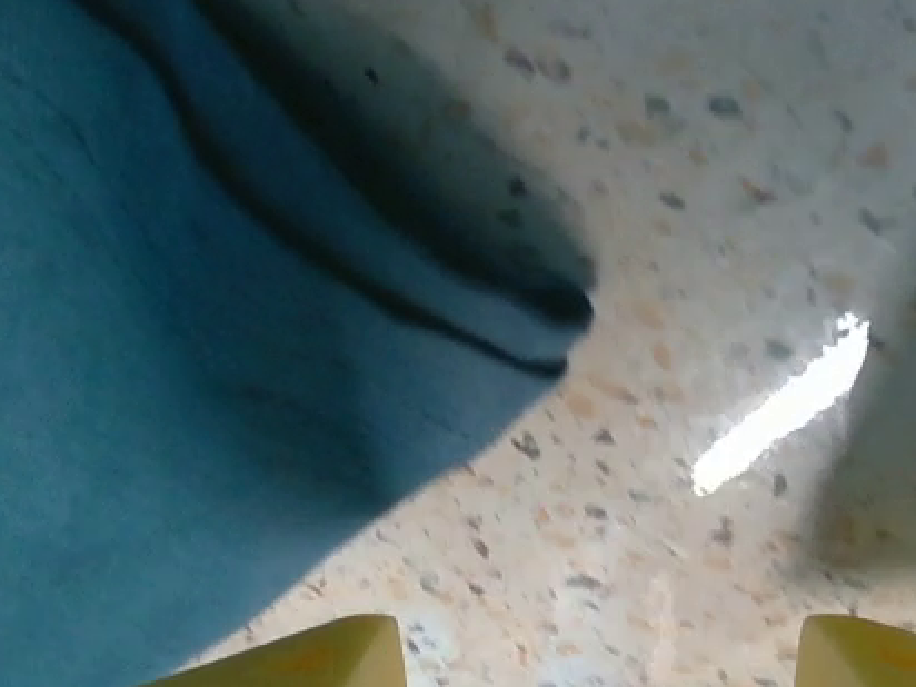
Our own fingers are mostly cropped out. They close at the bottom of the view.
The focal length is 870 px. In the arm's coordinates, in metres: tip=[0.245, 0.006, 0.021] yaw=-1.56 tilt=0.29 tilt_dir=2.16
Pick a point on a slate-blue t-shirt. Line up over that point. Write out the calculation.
Slate-blue t-shirt: pixel (74, 347)
Going straight down, the gripper lands at: (624, 563)
Gap right in the image ≈ -0.061 m
Gap up in the image ≈ 0.027 m
Image right, in the arm's axes = (cos(yaw), sin(yaw)) = (cos(-1.56), sin(-1.56)) = (0.011, -1.000)
Image up, in the arm's axes = (-sin(yaw), cos(yaw)) = (1.000, 0.011)
Move = gap right × image right + gap up × image up = -0.061 × (0.011, -1.000) + 0.027 × (1.000, 0.011) = (0.026, 0.061) m
Goal = tip + move = (0.245, 0.006) + (0.026, 0.061) = (0.271, 0.067) m
Distance to move = √(0.026² + 0.061²) = 0.066 m
Already lined up (within 0.02 m)? 0.066 ≥ 0.02, so no
